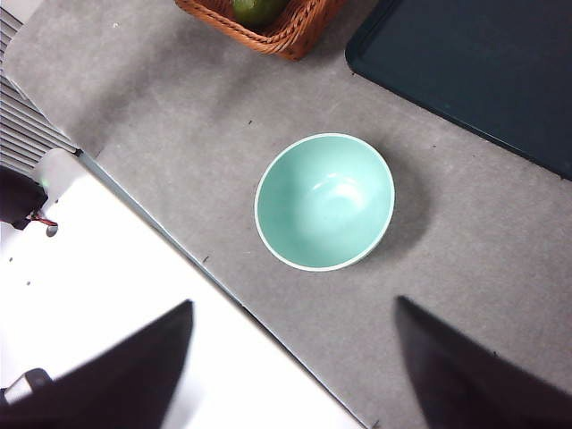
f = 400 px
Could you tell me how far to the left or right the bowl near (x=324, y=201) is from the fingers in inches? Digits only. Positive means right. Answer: 1.2
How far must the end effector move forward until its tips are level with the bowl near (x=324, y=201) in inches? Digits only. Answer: 10.4
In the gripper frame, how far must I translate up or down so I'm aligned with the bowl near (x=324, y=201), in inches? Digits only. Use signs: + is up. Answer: -2.3
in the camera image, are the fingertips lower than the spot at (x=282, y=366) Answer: no
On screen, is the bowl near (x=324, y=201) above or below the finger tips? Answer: above
